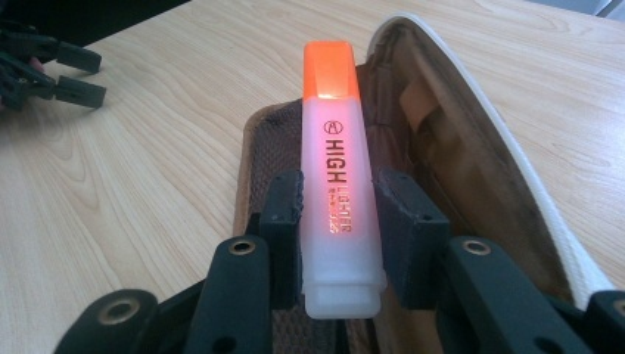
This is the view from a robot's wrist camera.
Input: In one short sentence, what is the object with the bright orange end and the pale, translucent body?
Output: It is a highlighter.
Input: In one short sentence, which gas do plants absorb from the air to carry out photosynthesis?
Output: Plants absorb carbon dioxide to carry out photosynthesis.
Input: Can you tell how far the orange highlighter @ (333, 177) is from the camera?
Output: Estimated at 92 mm.
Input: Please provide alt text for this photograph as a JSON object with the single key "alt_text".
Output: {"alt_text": "A highlighter with an orange cap between the dark jaws of a gripper, above an open brown-lined pouch on a light wooden surface."}
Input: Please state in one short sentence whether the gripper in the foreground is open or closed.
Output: The gripper appears to be closed around a highlighter.
